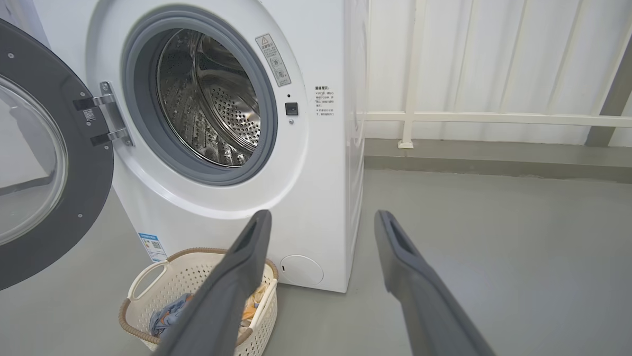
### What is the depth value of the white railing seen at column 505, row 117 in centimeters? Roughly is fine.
~107 centimetres

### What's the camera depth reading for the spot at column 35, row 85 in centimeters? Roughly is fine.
~39 centimetres

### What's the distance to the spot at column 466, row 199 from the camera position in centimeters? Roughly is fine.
~96 centimetres

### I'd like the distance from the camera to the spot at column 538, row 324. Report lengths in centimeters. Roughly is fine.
~53 centimetres

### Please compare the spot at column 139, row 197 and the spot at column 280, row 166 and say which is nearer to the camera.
the spot at column 280, row 166

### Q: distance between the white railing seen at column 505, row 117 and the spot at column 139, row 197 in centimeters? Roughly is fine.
~130 centimetres

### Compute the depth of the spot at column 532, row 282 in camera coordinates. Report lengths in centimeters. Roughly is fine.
~62 centimetres

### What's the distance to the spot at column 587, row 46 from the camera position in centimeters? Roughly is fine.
~92 centimetres

